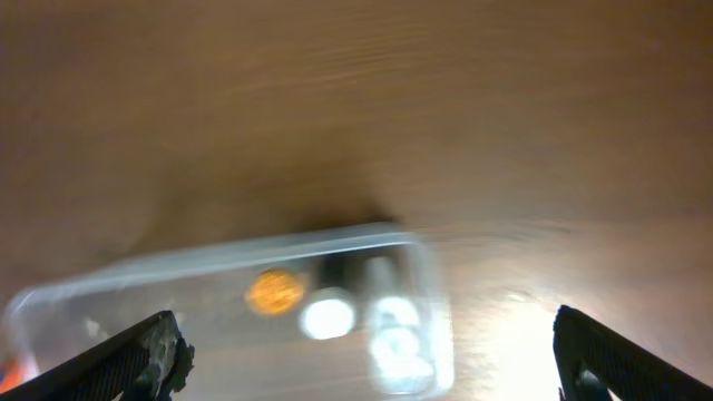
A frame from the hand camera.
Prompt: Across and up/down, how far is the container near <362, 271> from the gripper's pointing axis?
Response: right: 0.3 in, then down: 5.8 in

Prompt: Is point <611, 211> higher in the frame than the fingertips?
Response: yes

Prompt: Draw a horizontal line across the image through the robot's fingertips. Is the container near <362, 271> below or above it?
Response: above

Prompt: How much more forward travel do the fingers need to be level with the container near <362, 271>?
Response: approx. 9.1 in

